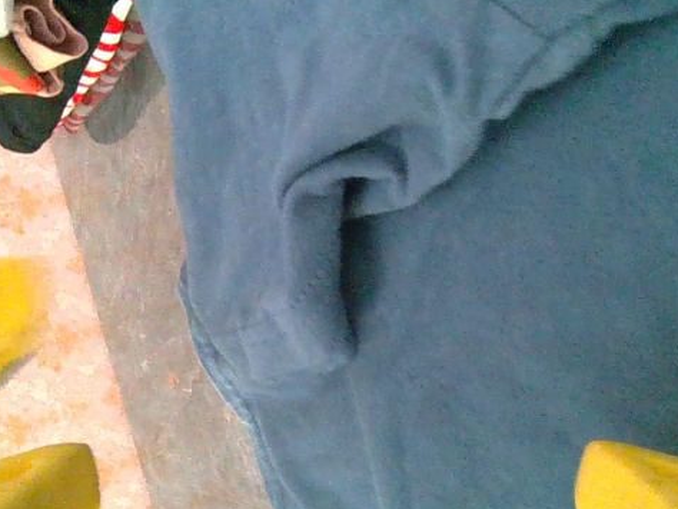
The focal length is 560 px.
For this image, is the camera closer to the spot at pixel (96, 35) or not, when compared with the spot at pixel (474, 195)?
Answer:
No
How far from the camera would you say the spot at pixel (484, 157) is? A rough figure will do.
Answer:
5 inches
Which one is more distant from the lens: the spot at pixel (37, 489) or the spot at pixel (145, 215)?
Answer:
The spot at pixel (145, 215)
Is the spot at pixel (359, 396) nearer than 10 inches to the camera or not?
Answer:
Yes
